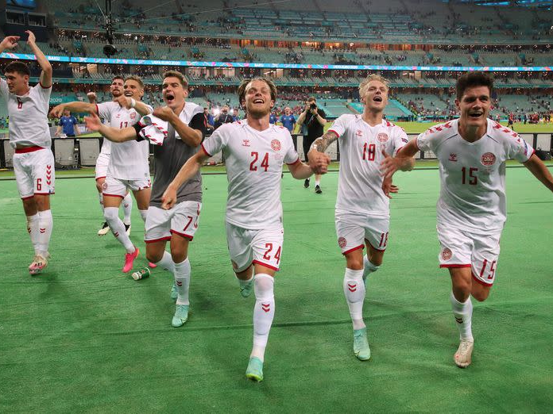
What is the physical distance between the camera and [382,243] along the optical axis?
4735 millimetres

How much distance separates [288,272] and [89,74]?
233 feet

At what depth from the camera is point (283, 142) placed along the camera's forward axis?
422cm

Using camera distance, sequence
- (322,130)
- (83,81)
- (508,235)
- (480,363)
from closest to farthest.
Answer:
(480,363) → (508,235) → (322,130) → (83,81)

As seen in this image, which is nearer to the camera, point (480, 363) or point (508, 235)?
point (480, 363)

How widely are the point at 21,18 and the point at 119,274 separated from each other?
7116cm

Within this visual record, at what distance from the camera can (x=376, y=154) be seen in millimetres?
4664

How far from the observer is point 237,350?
13.7 feet

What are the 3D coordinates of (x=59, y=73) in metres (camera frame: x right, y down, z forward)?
(-29.39, -18.11, 64.10)

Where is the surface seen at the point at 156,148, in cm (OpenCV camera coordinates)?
(-122, -60, 486)

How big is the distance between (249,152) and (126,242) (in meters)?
3.15

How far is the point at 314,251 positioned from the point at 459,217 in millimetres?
3484

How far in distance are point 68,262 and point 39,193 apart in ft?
3.59

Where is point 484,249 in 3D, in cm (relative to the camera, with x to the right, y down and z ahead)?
(174, 36, 401)

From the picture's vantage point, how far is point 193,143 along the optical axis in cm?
433

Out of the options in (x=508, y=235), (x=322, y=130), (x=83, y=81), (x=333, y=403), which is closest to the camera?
(x=333, y=403)

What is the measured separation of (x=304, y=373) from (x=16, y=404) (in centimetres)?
210

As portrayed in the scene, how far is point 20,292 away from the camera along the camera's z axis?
5598mm

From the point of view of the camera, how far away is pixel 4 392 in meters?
3.47

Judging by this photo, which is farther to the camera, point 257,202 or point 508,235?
point 508,235

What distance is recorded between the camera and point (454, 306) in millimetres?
4049

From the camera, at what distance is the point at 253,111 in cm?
407
